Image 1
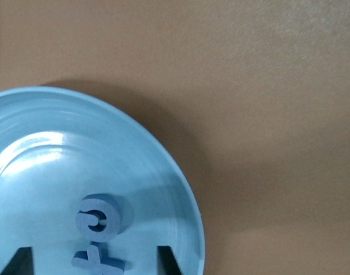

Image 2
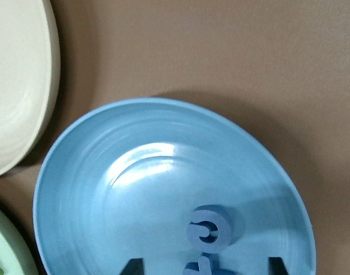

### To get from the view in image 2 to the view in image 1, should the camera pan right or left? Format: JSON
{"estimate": "right"}

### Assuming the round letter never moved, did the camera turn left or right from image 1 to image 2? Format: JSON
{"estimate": "left"}

